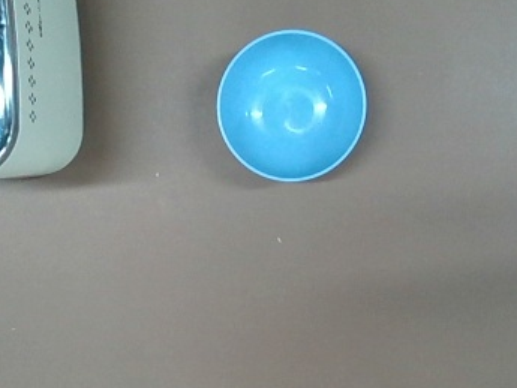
The blue bowl has a width of 13.8cm.
